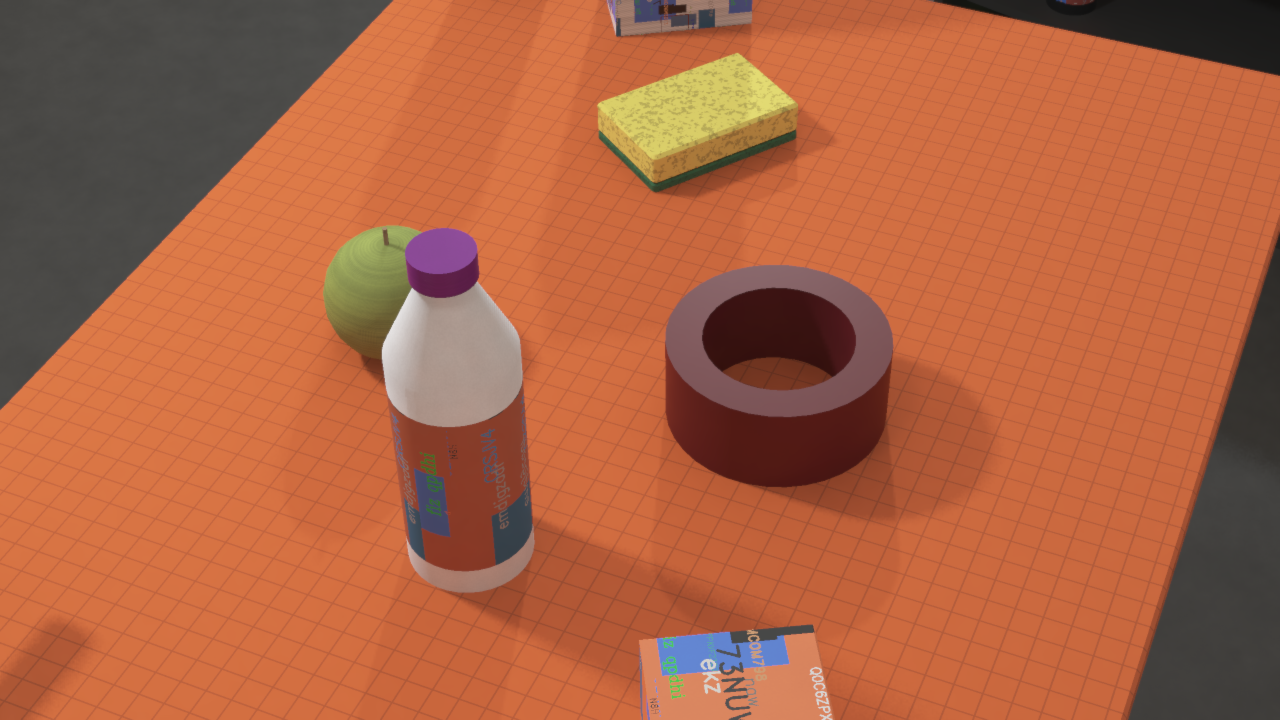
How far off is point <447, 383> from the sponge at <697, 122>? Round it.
14 in

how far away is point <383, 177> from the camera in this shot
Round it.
46 in

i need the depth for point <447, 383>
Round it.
33 in

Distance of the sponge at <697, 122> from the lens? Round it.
45 in

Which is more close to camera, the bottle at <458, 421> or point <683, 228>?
the bottle at <458, 421>

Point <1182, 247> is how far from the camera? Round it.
43 in

